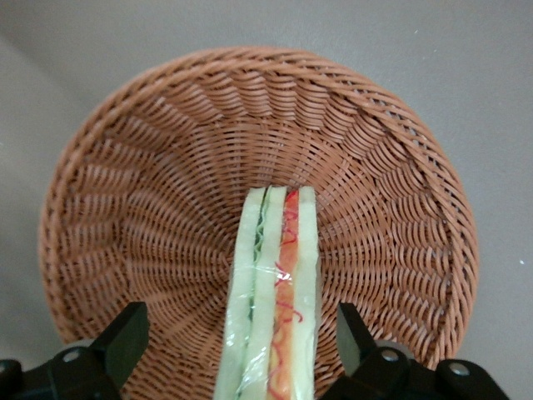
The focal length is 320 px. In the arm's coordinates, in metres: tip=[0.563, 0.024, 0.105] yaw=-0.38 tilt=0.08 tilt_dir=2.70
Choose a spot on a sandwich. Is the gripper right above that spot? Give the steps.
Sandwich: pixel (273, 292)
Spot straight below the gripper: (250, 288)
Gap right in the image ~ 0.012 m
Gap up in the image ~ -0.001 m
Image right, in the arm's axes = (cos(yaw), sin(yaw)) = (cos(-0.38), sin(-0.38)) = (0.929, -0.371)
Image up, in the arm's axes = (-sin(yaw), cos(yaw)) = (0.371, 0.929)
Move = gap right * image right + gap up * image up = 0.012 * (0.929, -0.371) + (-0.001) * (0.371, 0.929) = (0.011, -0.005) m
Target = tip + move = (0.563, 0.024) + (0.011, -0.005) = (0.574, 0.019) m
Length of the move = sqrt(0.011**2 + (-0.005)**2) = 0.012 m
Lined up (within 0.02 m)? 0.012 < 0.02, so yes
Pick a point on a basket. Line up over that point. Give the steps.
Basket: pixel (157, 167)
Spot straight below the gripper: (250, 288)
Gap right in the image ~ -0.081 m
Gap up in the image ~ 0.067 m
Image right, in the arm's axes = (cos(yaw), sin(yaw)) = (cos(-0.38), sin(-0.38)) = (0.929, -0.371)
Image up, in the arm's axes = (-sin(yaw), cos(yaw)) = (0.371, 0.929)
Move = gap right * image right + gap up * image up = -0.081 * (0.929, -0.371) + 0.067 * (0.371, 0.929) = (-0.050, 0.092) m
Target = tip + move = (0.563, 0.024) + (-0.050, 0.092) = (0.513, 0.116) m
Length of the move = sqrt((-0.050)**2 + 0.092**2) = 0.105 m
Lined up before the move (within 0.02 m)? 0.105 >= 0.02, so no
